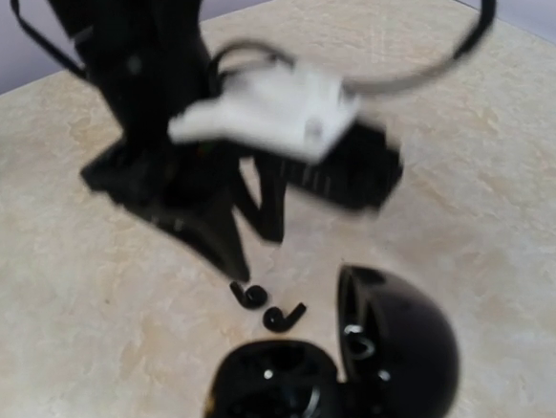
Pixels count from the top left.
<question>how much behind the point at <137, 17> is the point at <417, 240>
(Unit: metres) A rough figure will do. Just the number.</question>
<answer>0.17</answer>
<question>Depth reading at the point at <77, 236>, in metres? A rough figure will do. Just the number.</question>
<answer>0.40</answer>
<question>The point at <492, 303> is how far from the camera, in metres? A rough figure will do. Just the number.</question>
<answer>0.31</answer>
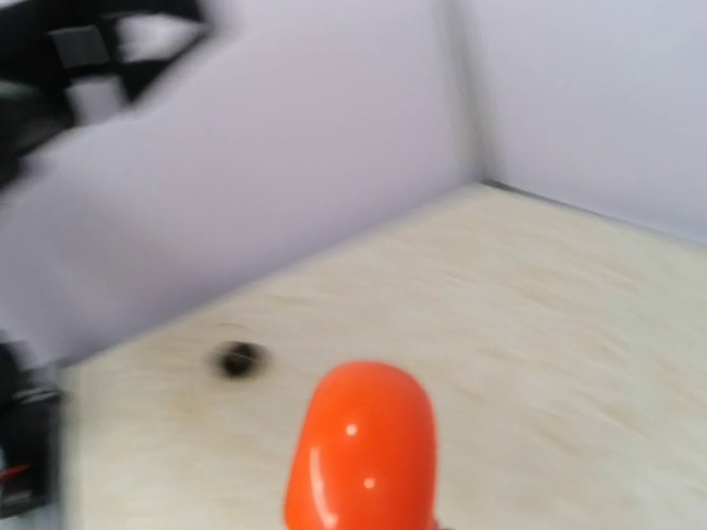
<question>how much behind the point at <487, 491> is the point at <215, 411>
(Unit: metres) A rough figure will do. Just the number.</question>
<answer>0.17</answer>
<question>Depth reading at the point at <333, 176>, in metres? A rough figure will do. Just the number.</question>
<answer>0.87</answer>
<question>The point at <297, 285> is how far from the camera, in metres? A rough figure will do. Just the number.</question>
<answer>0.76</answer>
